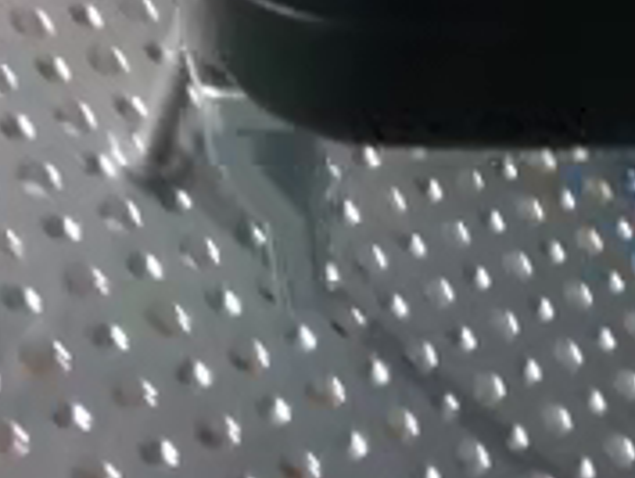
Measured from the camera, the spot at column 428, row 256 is 29.0 centimetres away.
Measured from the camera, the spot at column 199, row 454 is 24.5 centimetres away.
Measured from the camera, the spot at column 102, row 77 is 28.4 centimetres away.
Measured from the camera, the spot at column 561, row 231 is 31.0 centimetres away.
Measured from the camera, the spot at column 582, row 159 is 32.8 centimetres away.
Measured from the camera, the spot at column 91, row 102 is 27.9 centimetres away.
